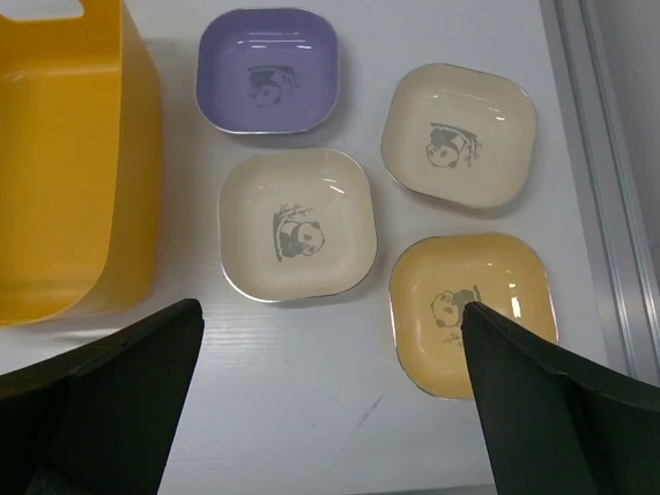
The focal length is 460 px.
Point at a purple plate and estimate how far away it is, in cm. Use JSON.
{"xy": [266, 80], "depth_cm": 48.5}
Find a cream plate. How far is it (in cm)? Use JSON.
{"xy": [297, 228], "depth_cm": 44.9}
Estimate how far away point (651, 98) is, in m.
0.478
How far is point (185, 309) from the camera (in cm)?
13.5
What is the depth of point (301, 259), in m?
0.441
